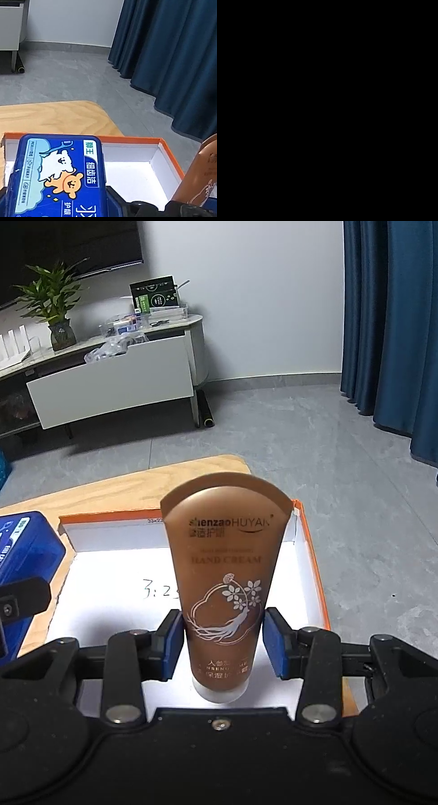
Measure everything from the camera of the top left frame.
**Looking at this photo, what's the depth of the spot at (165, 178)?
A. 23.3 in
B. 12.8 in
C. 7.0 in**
B.

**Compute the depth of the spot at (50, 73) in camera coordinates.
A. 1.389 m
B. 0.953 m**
A.

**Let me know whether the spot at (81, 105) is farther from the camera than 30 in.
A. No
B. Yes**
A.

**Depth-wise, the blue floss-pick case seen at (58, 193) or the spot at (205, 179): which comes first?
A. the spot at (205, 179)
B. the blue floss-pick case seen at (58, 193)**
B.

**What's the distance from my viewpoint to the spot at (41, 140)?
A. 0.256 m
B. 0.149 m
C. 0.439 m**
B.

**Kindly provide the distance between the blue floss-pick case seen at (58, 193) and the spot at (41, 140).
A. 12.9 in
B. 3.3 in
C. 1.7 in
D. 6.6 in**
C.

